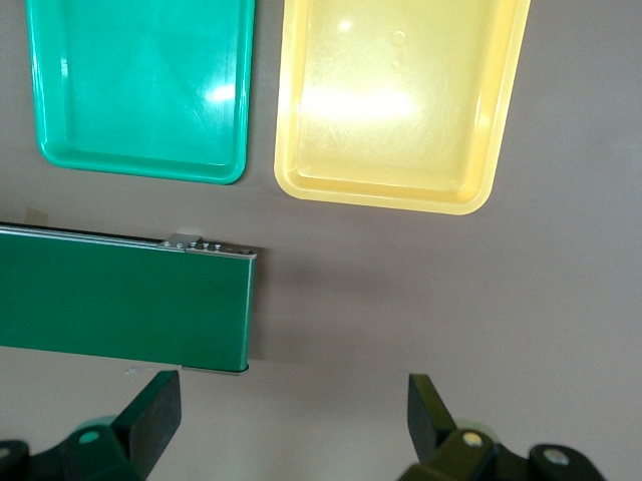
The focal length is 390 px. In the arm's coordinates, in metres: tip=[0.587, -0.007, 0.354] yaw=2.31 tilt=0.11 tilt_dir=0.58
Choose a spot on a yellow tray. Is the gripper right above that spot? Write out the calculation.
Yellow tray: pixel (395, 90)
Where the gripper would land: (317, 227)
Error right in the picture ≈ 0.097 m
Error up in the picture ≈ 0.170 m
Picture right, in the arm's axes = (cos(yaw), sin(yaw)) = (cos(2.31), sin(2.31)) = (-0.674, 0.739)
Picture up, in the arm's axes = (-sin(yaw), cos(yaw)) = (-0.739, -0.674)
Move = error right · picture right + error up · picture up = 0.097 · (-0.674, 0.739) + 0.170 · (-0.739, -0.674) = (-0.191, -0.043) m
New position = tip + move = (0.587, -0.007) + (-0.191, -0.043) = (0.396, -0.050) m
Distance to move = √((-0.191)² + (-0.043)²) = 0.196 m
Lined up (within 0.02 m)? 0.196 ≥ 0.02, so no
